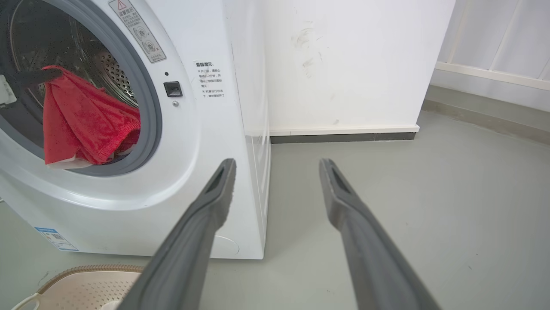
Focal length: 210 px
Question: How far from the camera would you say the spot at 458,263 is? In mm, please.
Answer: 534 mm.

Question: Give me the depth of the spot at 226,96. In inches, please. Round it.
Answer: 12 in.

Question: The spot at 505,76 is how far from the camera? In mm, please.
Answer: 1078 mm.

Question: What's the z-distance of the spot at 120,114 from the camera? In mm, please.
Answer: 379 mm.

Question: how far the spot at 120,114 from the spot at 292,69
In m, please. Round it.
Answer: 0.64 m.

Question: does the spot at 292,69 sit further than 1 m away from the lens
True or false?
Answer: False.

